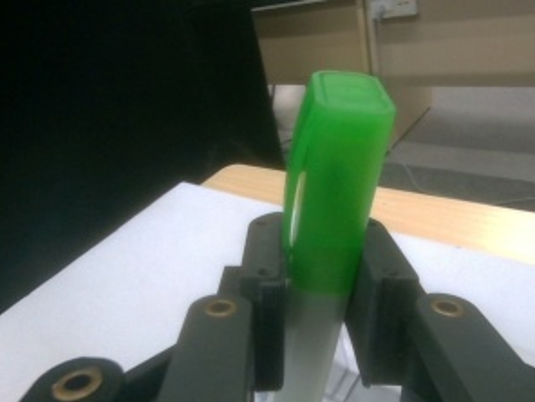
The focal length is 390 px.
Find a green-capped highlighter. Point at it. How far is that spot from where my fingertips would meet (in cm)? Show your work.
Where the fingertips would meet: at (308, 240), depth ~ 11.2 cm
Green-capped highlighter: at (349, 109), depth ~ 7.0 cm
Forward = object depth - fingertip depth = 7.0 - 11.2 = -4.2 cm
Right of the fingertips ~ 0.4 cm
Down from the fingertips ~ -2.6 cm
Total distance = sqrt(forward**2 + right**2 + down**2) = sqrt((-4.2)**2 + 0.4**2 + (-2.6)**2) = 5.0 cm
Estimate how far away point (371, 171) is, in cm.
7.5
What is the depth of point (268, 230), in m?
0.10
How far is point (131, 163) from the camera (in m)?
1.10
